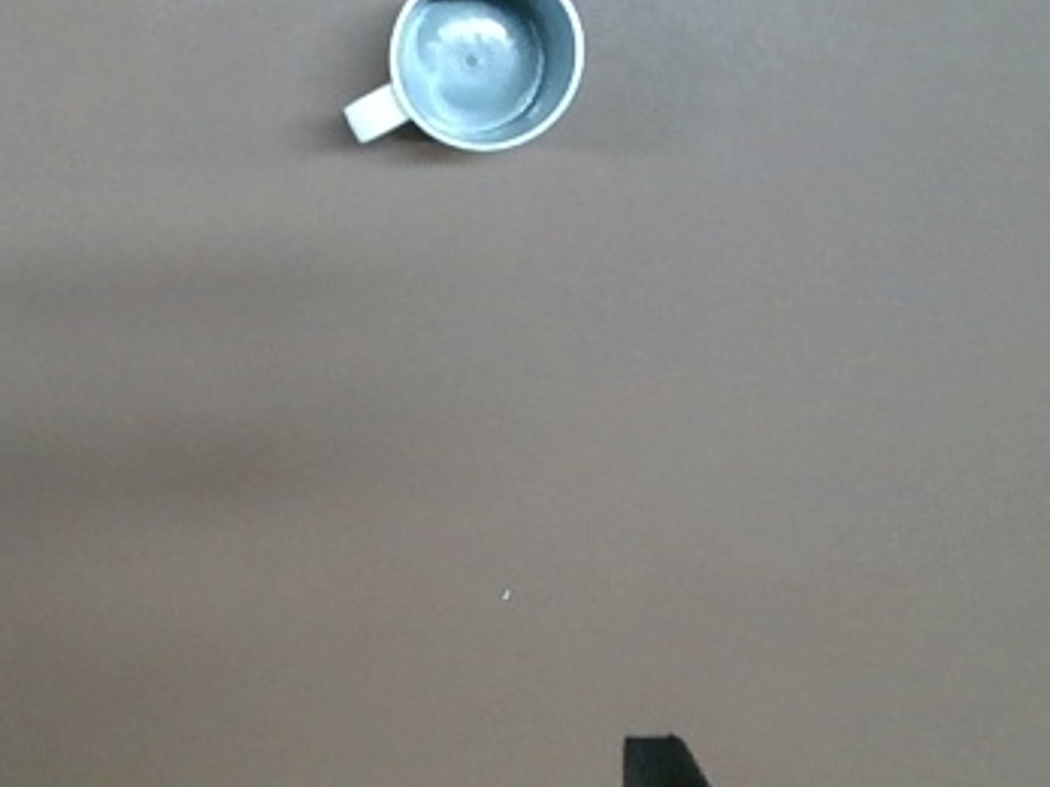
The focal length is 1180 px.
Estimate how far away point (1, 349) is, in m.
0.637
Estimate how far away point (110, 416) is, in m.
0.643
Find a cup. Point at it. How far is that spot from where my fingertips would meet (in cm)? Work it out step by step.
Where the fingertips would meet: at (284, 758), depth ~ 16.4 cm
Cup: at (485, 52), depth ~ 58.7 cm
Forward = object depth - fingertip depth = 58.7 - 16.4 = 42.3 cm
Right of the fingertips ~ 7.3 cm
Down from the fingertips ~ -19.9 cm
Straight-line distance = sqrt(forward**2 + right**2 + down**2) = sqrt(42.3**2 + 7.3**2 + (-19.9)**2) = 47.3 cm
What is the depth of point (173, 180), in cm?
61.5
